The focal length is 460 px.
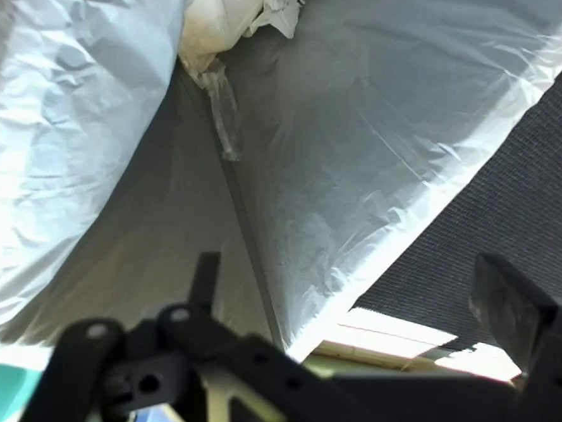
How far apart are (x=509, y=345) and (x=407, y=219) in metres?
0.220

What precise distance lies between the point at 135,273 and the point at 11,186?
0.142 metres

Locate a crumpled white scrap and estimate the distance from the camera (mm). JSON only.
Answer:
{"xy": [282, 12], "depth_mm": 488}

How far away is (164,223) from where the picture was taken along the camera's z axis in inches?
15.71

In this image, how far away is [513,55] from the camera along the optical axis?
30.1 cm

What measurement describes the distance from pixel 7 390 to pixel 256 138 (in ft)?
1.271

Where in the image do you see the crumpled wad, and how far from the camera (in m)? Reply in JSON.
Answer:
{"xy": [219, 23], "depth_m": 0.498}

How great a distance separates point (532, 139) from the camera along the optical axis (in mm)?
1596

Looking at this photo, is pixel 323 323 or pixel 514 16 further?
pixel 323 323

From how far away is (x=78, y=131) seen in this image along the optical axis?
0.781ft

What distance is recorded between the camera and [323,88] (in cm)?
42.5

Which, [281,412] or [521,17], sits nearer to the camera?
[281,412]

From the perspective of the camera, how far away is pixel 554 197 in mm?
1841

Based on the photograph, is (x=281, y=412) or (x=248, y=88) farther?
(x=248, y=88)

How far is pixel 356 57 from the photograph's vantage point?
40.3 cm

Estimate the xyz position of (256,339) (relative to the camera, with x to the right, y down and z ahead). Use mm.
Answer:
(-5, 27, 97)

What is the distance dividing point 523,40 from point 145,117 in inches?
9.44

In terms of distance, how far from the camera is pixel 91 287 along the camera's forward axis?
0.337m

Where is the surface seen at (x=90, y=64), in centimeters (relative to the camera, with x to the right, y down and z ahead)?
(-9.1, -7.0, 21.8)
